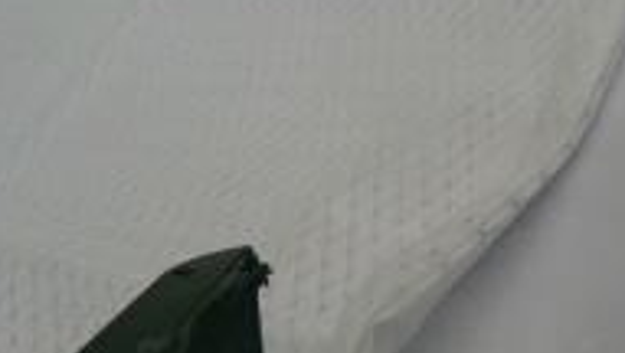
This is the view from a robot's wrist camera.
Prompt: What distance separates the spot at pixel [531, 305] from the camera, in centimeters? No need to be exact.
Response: 17 cm

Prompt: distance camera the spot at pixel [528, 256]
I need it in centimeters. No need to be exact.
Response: 17 cm

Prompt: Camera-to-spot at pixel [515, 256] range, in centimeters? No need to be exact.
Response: 18 cm

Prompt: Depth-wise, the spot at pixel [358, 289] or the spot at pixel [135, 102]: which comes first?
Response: the spot at pixel [358, 289]

